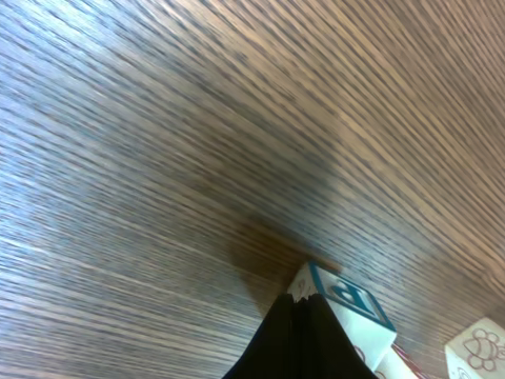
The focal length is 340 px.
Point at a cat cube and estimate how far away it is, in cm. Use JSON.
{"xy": [354, 304], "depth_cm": 10.9}
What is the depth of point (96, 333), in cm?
10.6
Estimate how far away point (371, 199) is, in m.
0.130
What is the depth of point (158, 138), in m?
0.096
